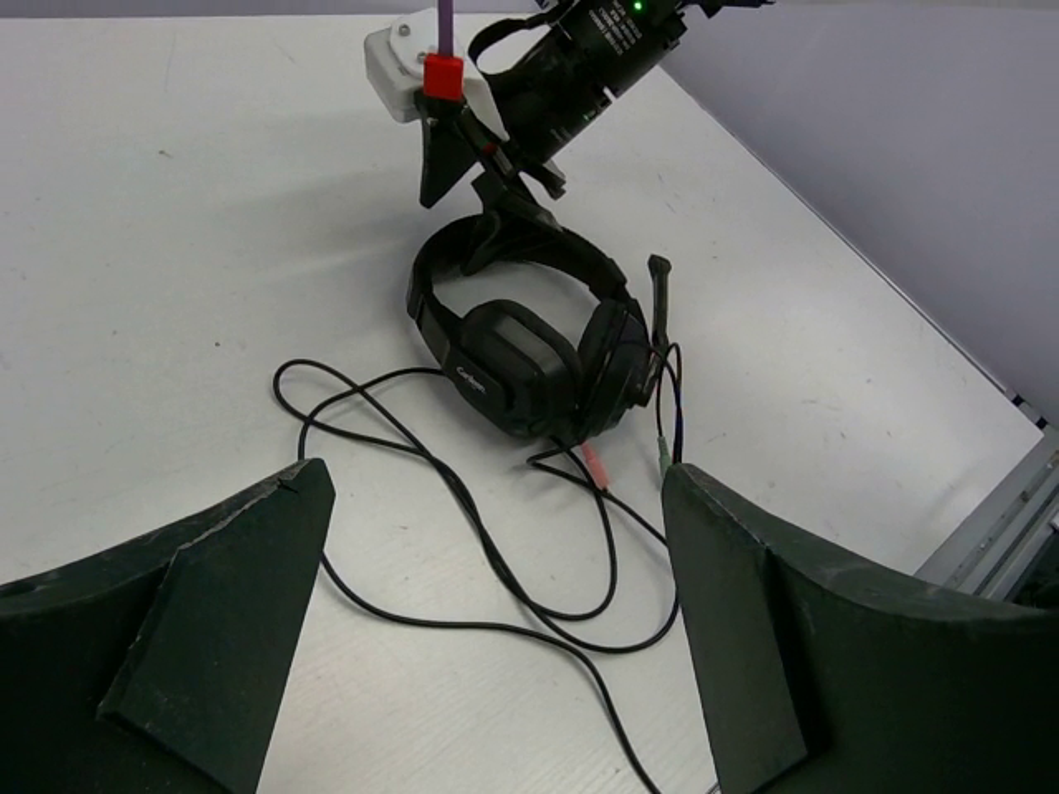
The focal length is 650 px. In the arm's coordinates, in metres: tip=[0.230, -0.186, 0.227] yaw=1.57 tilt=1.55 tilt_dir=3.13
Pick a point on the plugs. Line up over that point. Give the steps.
Plugs: pixel (596, 472)
Spot straight below the gripper: (366, 697)
Gap right in the image ≈ 0.125 m
Gap up in the image ≈ 0.145 m
Image right, in the arm's axes = (cos(yaw), sin(yaw)) = (cos(1.57), sin(1.57)) = (0.001, 1.000)
Image up, in the arm's axes = (-sin(yaw), cos(yaw)) = (-1.000, 0.001)
Move = gap right × image right + gap up × image up = 0.125 × (0.001, 1.000) + 0.145 × (-1.000, 0.001) = (-0.145, 0.125) m
New position = tip + move = (0.230, -0.186) + (-0.145, 0.125) = (0.085, -0.061) m
Distance to move = √((-0.145)² + 0.125²) = 0.191 m
Lined up to begin with (within 0.02 m)? 0.191 ≥ 0.02, so no
